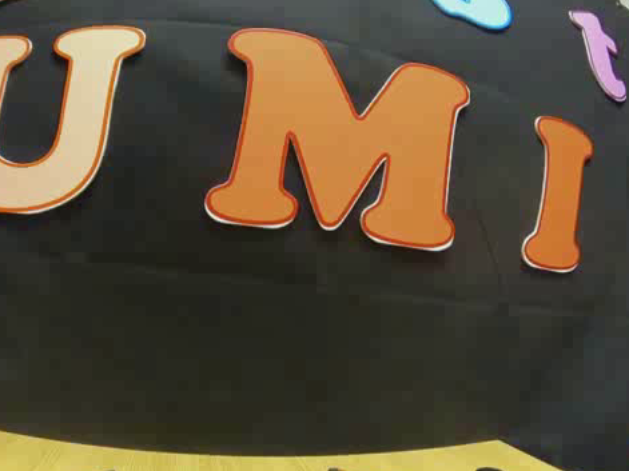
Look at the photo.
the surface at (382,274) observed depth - 59.8cm.
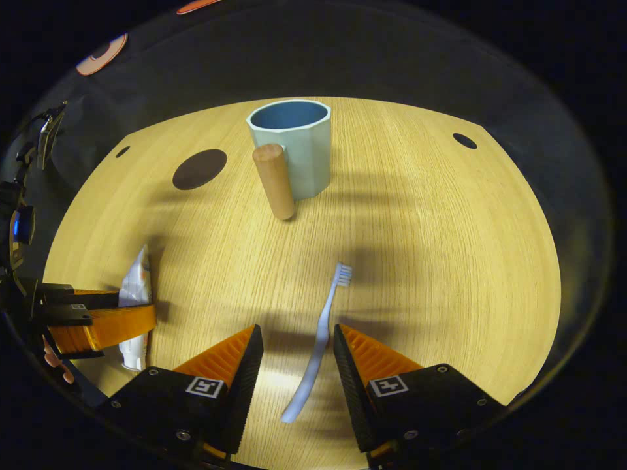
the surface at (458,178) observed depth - 25.7cm.
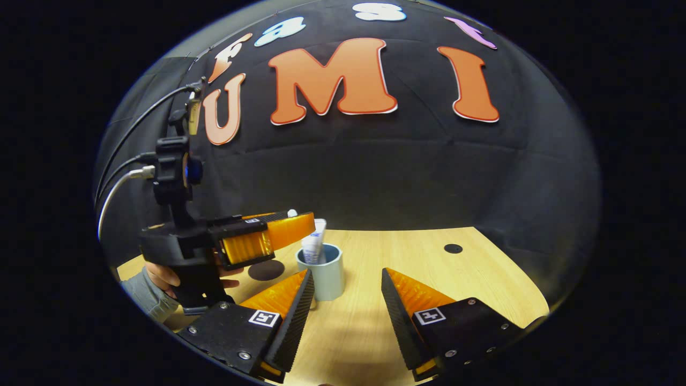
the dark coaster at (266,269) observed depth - 32.4cm.
